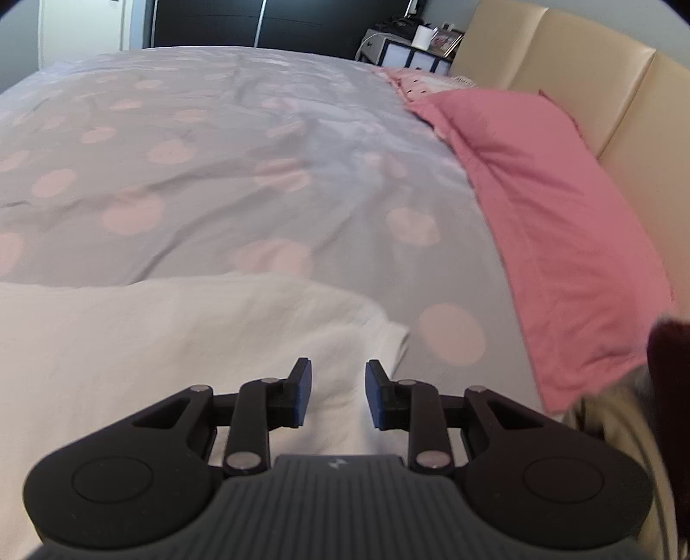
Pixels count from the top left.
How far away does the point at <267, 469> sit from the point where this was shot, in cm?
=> About 5.7 centimetres
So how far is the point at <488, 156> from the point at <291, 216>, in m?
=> About 0.409 metres
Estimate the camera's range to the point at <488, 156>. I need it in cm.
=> About 51.6 centimetres
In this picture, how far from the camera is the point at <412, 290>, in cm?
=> About 31.1 centimetres
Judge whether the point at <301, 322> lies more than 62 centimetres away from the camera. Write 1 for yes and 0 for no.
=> 0
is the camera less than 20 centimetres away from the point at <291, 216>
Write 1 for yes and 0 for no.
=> 0
